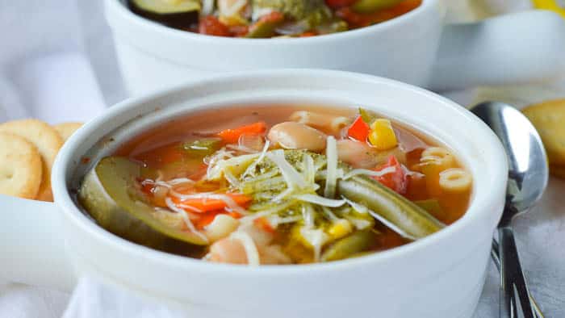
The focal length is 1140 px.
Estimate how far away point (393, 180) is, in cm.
33.1
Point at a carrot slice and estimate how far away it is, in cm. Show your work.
Pixel: (210, 202)
Opposite edges: (174, 204), (250, 199)
Size in the image = √((250 − 174)² + (204 − 199)²) = 76 px
Real size ≈ 2.1 cm
Distance = focal length × real size ÷ size in the image = 1140 × 2.1 ÷ 76 = 31.5 cm
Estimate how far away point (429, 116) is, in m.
0.36
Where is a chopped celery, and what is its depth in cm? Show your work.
Pixel: (202, 146)
Opposite edges: (183, 148), (221, 144)
Size in the image = √((221 − 183)² + (148 − 144)²) = 38 px
Real size ≈ 1.2 cm
Distance = focal length × real size ÷ size in the image = 1140 × 1.2 ÷ 38 = 36.0 cm
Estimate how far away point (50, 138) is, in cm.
43.5
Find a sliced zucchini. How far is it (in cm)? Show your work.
Pixel: (128, 207)
Opposite edges: (88, 173), (194, 250)
Size in the image = √((194 − 88)² + (250 − 173)²) = 131 px
Real size ≈ 3.6 cm
Distance = focal length × real size ÷ size in the image = 1140 × 3.6 ÷ 131 = 31.3 cm
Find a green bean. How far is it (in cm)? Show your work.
Pixel: (390, 206)
Opposite edges: (340, 180), (437, 231)
Size in the image = √((437 − 340)² + (231 − 180)²) = 110 px
Real size ≈ 3.0 cm
Distance = focal length × real size ÷ size in the image = 1140 × 3.0 ÷ 110 = 31.1 cm
